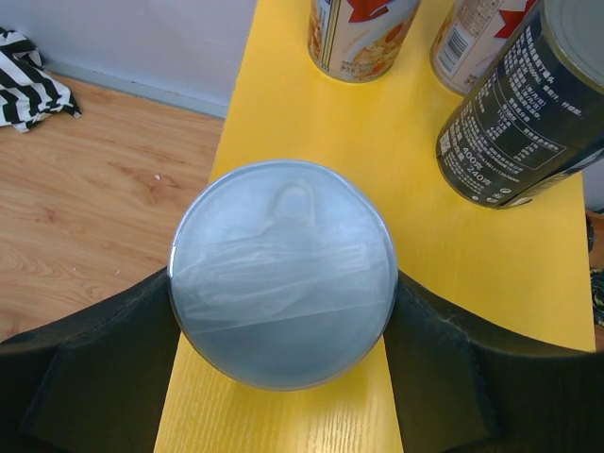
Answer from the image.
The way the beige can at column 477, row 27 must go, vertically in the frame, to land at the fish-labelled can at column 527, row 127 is down.
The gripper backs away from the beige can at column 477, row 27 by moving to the left.
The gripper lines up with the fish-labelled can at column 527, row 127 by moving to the right.
